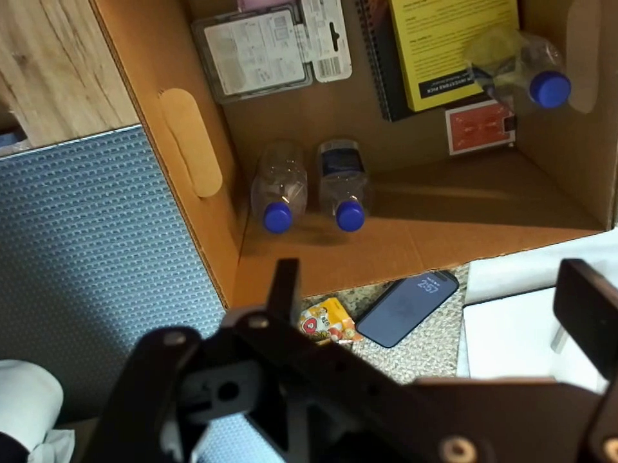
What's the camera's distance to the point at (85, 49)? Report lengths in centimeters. 138.1 cm
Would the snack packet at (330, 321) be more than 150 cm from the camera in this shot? No
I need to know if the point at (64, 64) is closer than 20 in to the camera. No
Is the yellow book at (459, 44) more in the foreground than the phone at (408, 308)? Yes
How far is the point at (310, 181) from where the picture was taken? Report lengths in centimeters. 66.5 cm
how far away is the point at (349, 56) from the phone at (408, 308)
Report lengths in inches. 13.1 in
